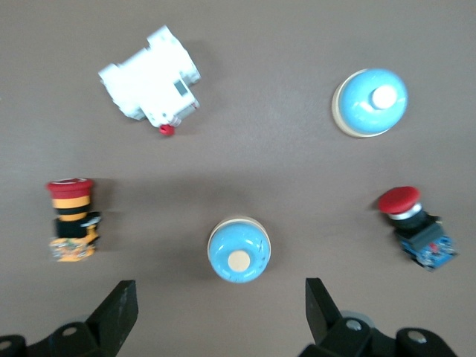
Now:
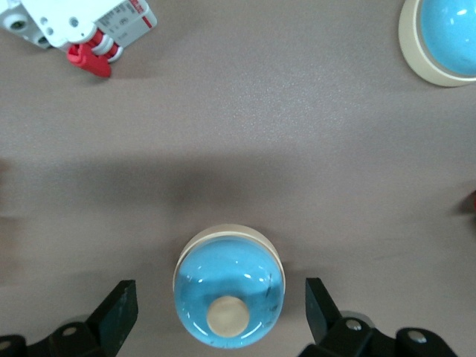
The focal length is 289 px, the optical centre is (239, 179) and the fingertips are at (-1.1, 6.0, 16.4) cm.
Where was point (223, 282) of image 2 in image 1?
[236, 244]
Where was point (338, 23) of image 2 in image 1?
[298, 103]
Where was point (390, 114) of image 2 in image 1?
[329, 153]
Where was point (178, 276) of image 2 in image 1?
[211, 242]
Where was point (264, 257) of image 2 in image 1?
[258, 232]
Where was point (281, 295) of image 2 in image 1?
[267, 252]
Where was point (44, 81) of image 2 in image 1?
[138, 137]
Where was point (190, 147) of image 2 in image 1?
[216, 171]
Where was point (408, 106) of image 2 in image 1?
[339, 148]
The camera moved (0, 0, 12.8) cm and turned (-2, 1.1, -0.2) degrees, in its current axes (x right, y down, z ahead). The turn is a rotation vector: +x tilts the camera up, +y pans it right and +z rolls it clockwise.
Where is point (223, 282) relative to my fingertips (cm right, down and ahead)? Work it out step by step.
Same point in image 1: (236, 244)
Lens distortion: small
With the camera's turn undone = (236, 244) rotated by (2, -1.1, 0.2) degrees = (230, 233)
Parallax in y = 233 − 282 = -49 px
Pixels from centre = 233 − 179 = 54 px
Depth = (focal length × move down − pixels from centre × move ahead) ÷ parallax = (289 × 0 − 54 × 12.8) ÷ (-49) = (0 − 691.2) ÷ (-49) = -691.2 ÷ (-49) = 14.1 cm
Right of the camera = (x − centre x) × depth ÷ focal length = (223 − 239) × 14.1 ÷ 289 = -0.8 cm
Down from the camera = (y − centre y) × depth ÷ focal length = (282 − 179) × 14.1 ÷ 289 = 5.0 cm
Offset = (right, down, depth) − fingertips = (-0.8, 5.0, 14.1) − (-1.1, 6.0, 16.4) = (0.3, -1.0, -2.3) cm
Between the fingers? maybe
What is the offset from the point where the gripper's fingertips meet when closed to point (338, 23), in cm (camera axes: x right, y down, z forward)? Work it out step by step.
Same point in image 1: (298, 103)
Lens distortion: small
With the camera's turn undone = (298, 103) rotated by (2, -1.1, 0.2) degrees = (293, 93)
Parallax in y = 93 − 23 = 70 px
Pixels from centre = 93 − 179 = -86 px
Depth = (focal length × move down − pixels from centre × move ahead) ÷ parallax = (289 × 0 − (-86) × 12.8) ÷ 70 = (0 − (-1100.8)) ÷ 70 = 1100.8 ÷ 70 = 15.7 cm
Right of the camera ≈ 5.5 cm
Down from the camera ≈ -8.6 cm
Offset = (right, down, depth) − fingertips = (5.5, -8.6, 15.7) − (-1.1, 6.0, 16.4) = (6.6, -14.6, -0.7) cm
Between the fingers? no
